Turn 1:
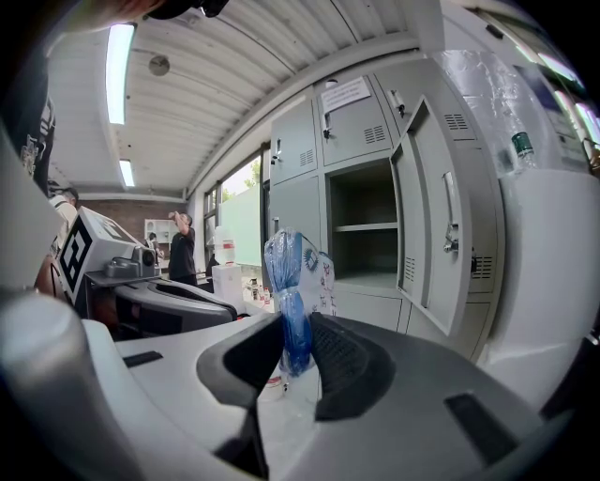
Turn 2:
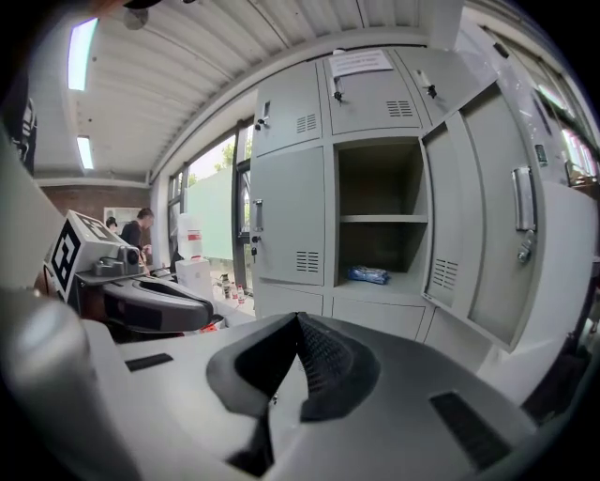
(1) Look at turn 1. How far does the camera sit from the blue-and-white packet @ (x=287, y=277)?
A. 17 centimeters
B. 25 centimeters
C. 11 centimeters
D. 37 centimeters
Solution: C
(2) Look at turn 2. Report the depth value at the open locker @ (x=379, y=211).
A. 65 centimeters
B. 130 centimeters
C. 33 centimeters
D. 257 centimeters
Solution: A
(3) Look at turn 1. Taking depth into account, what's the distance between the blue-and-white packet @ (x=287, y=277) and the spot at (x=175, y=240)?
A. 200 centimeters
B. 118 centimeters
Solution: A
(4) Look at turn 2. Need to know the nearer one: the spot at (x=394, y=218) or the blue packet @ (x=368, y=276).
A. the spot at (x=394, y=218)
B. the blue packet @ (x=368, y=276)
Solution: A
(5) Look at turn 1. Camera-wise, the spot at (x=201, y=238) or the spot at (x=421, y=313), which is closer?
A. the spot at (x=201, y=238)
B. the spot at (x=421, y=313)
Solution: B
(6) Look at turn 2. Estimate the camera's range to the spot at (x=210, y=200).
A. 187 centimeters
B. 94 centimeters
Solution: A
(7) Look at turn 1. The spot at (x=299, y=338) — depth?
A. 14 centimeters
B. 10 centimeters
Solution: B
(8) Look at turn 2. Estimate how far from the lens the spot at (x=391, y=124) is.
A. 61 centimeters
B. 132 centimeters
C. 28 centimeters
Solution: C
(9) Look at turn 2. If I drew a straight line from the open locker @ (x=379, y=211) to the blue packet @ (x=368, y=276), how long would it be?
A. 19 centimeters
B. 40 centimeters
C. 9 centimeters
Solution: B
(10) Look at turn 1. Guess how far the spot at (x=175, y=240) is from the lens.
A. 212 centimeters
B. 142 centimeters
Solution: B
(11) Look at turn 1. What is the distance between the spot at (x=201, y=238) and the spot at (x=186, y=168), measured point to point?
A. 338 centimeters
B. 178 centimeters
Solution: B
